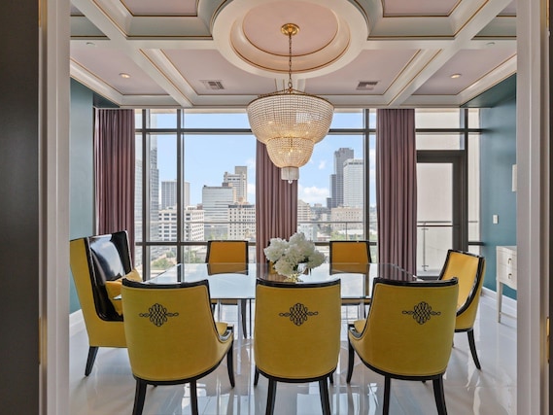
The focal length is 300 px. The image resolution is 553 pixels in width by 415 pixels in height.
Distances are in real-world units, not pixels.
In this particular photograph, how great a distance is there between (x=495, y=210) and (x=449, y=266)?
219 cm

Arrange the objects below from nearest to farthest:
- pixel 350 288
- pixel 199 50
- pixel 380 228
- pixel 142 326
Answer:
pixel 142 326 → pixel 350 288 → pixel 199 50 → pixel 380 228

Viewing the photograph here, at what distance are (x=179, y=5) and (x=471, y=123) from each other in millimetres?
4403

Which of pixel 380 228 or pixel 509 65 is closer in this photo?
pixel 509 65

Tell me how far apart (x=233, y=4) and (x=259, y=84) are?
163 centimetres

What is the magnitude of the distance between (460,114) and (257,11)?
385cm

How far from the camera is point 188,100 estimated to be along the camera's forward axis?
405 cm

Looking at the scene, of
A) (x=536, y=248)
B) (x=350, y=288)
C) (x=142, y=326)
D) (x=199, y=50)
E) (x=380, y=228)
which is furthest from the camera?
(x=380, y=228)

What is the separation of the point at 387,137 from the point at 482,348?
2.95 m

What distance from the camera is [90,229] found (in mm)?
3945

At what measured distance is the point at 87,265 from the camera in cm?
233

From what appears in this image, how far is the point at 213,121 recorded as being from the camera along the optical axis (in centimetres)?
481

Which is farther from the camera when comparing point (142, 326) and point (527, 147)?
point (142, 326)

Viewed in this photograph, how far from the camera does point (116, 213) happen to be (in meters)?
4.65

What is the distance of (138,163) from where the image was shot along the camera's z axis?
4799 millimetres

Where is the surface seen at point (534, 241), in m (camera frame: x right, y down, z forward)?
(0.58, 0.08, 0.65)

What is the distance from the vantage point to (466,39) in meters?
2.46

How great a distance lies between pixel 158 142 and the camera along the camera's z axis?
4.85 meters

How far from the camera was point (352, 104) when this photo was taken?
13.7 ft

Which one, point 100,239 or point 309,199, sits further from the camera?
point 309,199

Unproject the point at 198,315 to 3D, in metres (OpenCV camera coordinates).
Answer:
(-0.42, 0.58, 1.66)

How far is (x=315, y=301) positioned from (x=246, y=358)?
1.44m

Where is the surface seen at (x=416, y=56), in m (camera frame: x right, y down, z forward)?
(1.42, -1.53, 3.00)
